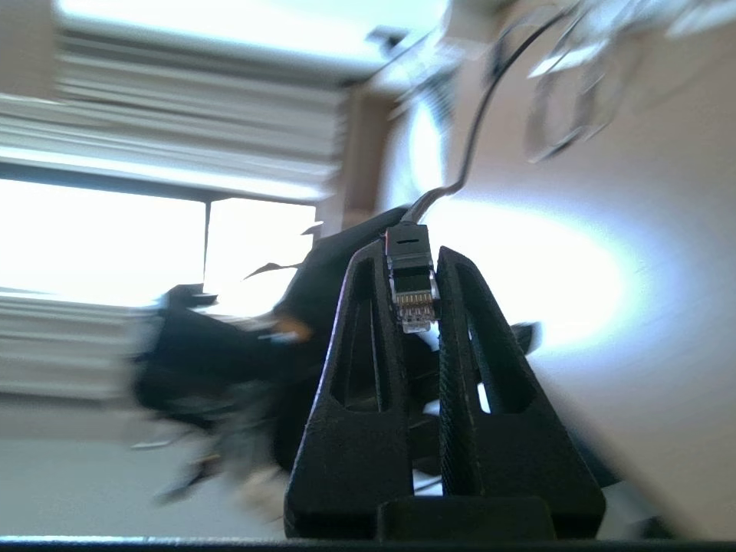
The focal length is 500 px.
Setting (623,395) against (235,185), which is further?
(235,185)

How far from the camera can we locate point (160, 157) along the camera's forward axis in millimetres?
2688

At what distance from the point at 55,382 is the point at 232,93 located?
75.64 inches

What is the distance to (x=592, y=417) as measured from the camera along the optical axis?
0.52 meters

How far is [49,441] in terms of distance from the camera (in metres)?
2.90

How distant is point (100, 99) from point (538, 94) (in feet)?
8.33

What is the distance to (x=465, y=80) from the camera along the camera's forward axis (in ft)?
3.46

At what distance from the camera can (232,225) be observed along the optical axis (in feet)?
9.77

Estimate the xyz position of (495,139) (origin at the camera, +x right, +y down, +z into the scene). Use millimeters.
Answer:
(218, -232, 851)

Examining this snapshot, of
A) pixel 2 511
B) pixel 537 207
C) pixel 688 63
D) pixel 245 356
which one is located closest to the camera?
pixel 245 356

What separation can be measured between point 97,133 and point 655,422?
114.09 inches

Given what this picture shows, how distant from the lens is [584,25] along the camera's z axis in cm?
61.6

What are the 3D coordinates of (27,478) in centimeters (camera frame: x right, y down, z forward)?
(-178.7, 106.4, 261.8)

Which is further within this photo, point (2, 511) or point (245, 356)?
point (2, 511)

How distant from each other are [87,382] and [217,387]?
3055mm

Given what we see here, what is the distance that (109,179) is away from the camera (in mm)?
2830

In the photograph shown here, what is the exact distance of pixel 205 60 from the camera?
98.90 inches

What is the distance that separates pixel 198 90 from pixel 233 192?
23.12 inches

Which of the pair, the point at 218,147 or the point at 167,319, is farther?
the point at 218,147

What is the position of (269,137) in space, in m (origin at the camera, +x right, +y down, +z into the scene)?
(-0.524, -0.738, 2.673)

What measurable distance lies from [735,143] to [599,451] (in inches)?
12.13

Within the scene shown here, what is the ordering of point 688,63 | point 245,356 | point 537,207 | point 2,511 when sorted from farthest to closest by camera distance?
1. point 2,511
2. point 537,207
3. point 688,63
4. point 245,356

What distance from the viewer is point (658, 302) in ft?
1.46
